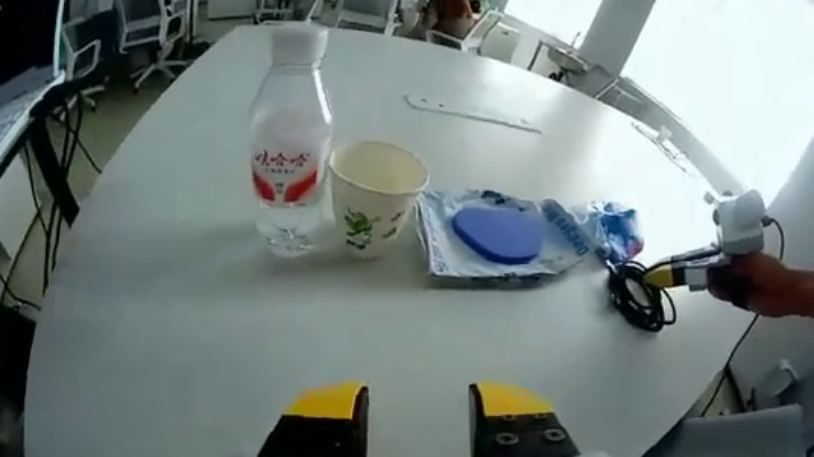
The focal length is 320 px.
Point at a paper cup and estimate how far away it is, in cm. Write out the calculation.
Position in the image: (377, 176)
Opposite edges: (378, 141), (378, 255)
Span in pixels = 255 - 141 = 114 px
Physical span ≈ 9.3 cm
Distance from the camera = focal length × physical span / span in pixels = 320 × 9.3 / 114 = 26.1 cm
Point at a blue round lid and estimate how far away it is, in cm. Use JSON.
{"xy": [503, 234], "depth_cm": 32.2}
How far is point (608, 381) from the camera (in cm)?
24.5
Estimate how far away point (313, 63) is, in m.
0.150
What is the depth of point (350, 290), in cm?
24.3
